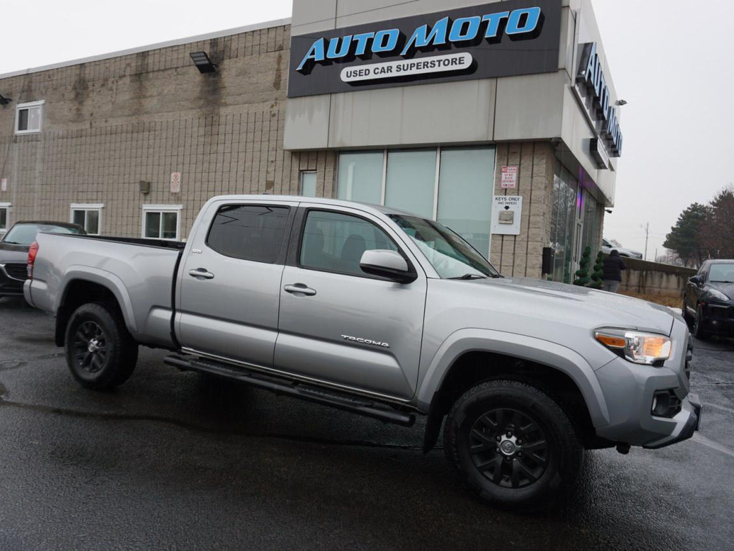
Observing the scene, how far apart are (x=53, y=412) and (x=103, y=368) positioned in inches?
23.0

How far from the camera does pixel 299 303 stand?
13.0 feet

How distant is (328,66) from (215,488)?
36.4 feet

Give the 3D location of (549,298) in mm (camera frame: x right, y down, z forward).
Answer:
(1114, 138, 3321)

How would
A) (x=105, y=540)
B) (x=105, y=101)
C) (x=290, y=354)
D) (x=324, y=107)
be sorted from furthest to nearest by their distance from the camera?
1. (x=105, y=101)
2. (x=324, y=107)
3. (x=290, y=354)
4. (x=105, y=540)

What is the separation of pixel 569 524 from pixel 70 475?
3068 mm

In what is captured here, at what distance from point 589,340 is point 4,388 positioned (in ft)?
17.1

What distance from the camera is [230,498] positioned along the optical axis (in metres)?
3.24

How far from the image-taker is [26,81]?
1916cm

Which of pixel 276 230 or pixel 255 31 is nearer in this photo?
pixel 276 230

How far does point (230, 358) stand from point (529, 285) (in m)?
2.40

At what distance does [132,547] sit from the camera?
8.82ft

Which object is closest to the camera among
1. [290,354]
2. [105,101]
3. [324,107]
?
[290,354]

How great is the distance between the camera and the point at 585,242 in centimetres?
1799

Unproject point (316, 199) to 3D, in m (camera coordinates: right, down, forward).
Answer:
(-0.41, -0.60, 4.36)

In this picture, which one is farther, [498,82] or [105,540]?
[498,82]

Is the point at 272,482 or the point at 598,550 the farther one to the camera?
the point at 272,482

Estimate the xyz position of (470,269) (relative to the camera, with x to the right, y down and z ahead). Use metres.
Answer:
(0.79, -0.04, 4.19)

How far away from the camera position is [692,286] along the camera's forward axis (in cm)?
1172

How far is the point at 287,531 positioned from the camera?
2902 millimetres

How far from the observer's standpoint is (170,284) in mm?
4673

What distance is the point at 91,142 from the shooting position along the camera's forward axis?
17.2m

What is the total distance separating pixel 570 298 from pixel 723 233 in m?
66.1
